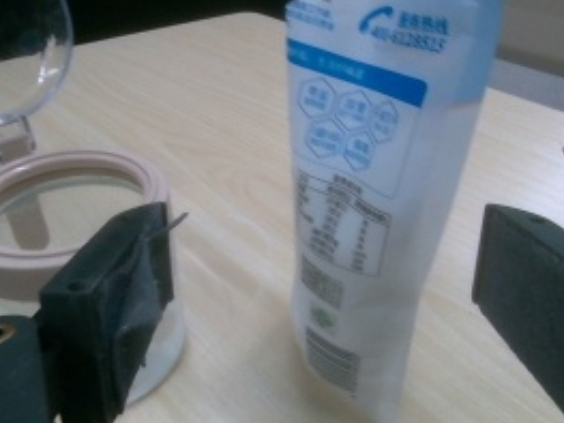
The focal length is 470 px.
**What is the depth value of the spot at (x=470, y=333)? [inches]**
The spot at (x=470, y=333) is at a depth of 10.0 inches.

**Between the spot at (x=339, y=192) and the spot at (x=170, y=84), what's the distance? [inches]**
From the spot at (x=339, y=192) to the spot at (x=170, y=84) it is 15.8 inches.

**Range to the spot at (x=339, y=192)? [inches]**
In this image, the depth of the spot at (x=339, y=192) is roughly 6.0 inches.

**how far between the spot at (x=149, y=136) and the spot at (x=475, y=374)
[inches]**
The distance of the spot at (x=149, y=136) from the spot at (x=475, y=374) is about 12.5 inches.

